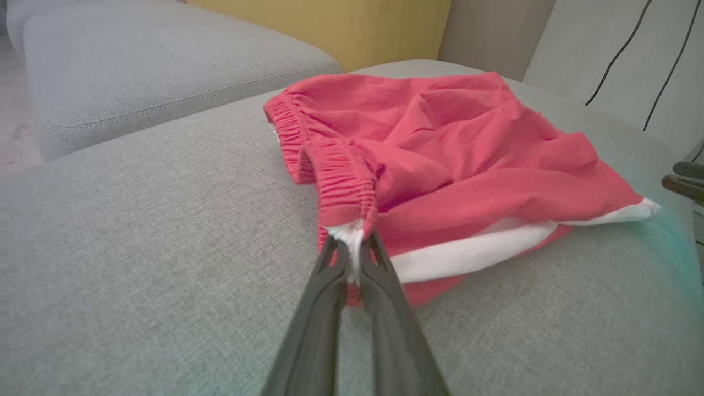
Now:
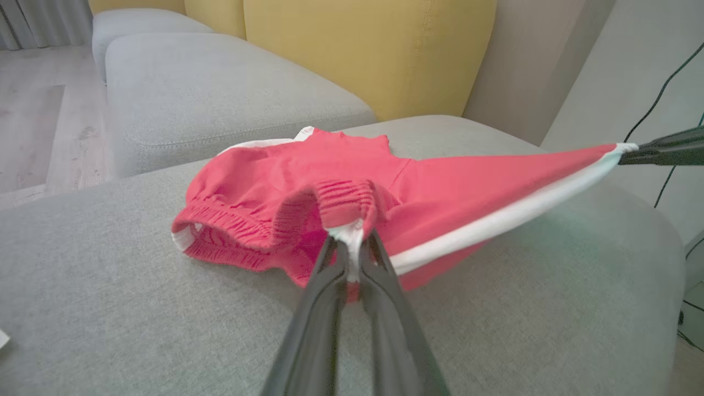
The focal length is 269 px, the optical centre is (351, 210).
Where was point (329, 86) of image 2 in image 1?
[285, 39]
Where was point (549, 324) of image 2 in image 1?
[583, 271]
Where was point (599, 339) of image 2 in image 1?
[637, 279]
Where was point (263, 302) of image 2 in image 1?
[217, 299]
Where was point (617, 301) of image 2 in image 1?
[644, 233]
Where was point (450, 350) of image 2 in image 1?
[477, 322]
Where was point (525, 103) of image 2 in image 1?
[502, 39]
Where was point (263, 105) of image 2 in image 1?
[208, 64]
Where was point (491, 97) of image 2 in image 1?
[465, 37]
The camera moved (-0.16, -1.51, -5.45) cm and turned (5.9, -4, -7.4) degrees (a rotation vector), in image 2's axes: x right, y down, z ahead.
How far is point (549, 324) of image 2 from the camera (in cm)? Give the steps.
Match in image 1: (583, 271)
Lens distortion: too large to triangulate
Depth by eye ≈ 20.9 cm
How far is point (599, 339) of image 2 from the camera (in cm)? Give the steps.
Match in image 1: (637, 279)
Lens distortion: too large to triangulate
Depth by eye ≈ 20.9 cm
